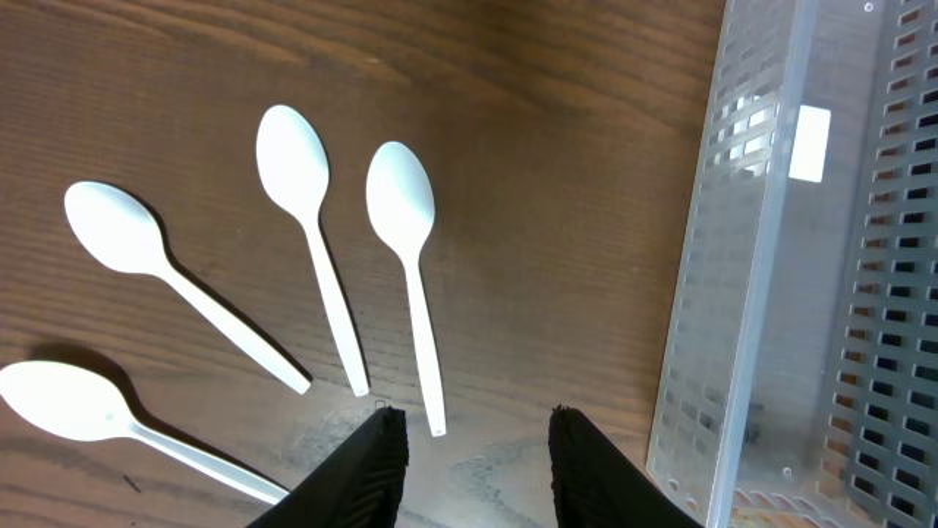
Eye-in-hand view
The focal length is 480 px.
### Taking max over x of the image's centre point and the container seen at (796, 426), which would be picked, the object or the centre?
the object

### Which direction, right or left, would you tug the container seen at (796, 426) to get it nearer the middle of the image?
left

